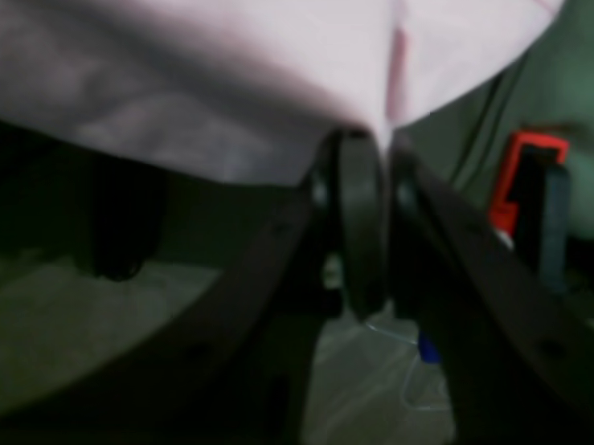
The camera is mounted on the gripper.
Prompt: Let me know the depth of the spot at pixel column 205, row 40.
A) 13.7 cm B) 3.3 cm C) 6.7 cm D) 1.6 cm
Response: A) 13.7 cm

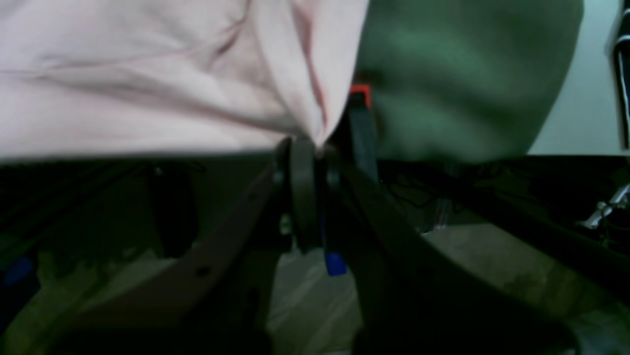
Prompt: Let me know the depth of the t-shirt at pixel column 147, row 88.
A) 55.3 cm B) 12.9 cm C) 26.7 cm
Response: B) 12.9 cm

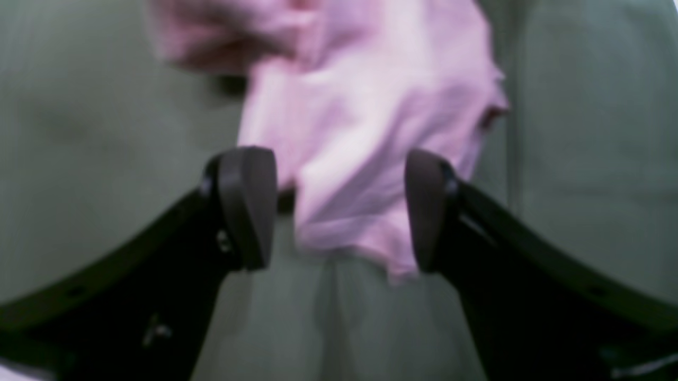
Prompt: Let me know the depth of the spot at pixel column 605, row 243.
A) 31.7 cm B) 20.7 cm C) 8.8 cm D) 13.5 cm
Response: B) 20.7 cm

